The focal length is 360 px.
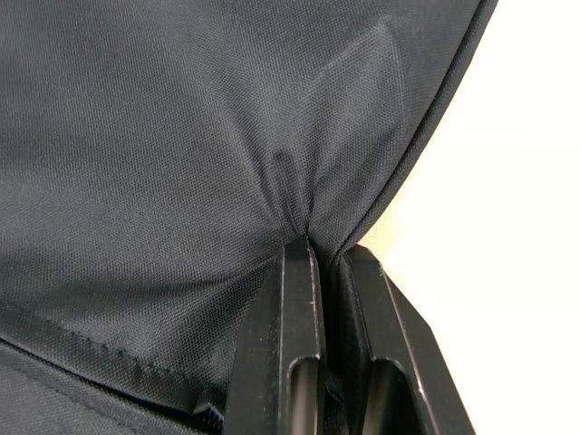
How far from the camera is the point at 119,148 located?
11.0 centimetres

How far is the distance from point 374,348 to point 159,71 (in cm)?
10.4

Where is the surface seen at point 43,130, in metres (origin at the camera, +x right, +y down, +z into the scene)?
(-0.080, -0.028, 0.116)

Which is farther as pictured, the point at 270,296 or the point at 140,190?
the point at 140,190

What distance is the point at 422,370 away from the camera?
5.9 centimetres

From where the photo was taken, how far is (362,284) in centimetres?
7.1

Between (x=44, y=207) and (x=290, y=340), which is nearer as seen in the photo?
(x=290, y=340)

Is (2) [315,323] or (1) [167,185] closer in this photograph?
(2) [315,323]

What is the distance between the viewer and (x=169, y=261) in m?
0.100

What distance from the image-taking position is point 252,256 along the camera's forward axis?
0.321ft

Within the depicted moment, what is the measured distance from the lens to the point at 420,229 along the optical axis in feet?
0.351

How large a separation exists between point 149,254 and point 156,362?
2.9 cm

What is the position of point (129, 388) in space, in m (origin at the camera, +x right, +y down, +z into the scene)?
(-0.039, 0.042, 0.086)

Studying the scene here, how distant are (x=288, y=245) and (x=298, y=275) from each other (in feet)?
0.041

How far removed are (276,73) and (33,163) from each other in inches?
3.25

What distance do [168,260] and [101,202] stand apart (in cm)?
2.9

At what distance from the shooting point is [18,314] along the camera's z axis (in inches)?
3.97

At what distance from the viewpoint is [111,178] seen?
0.356 feet

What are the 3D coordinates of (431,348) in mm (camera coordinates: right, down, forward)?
(25, 23, 62)

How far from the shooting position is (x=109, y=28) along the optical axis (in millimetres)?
119

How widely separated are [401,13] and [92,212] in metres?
0.105
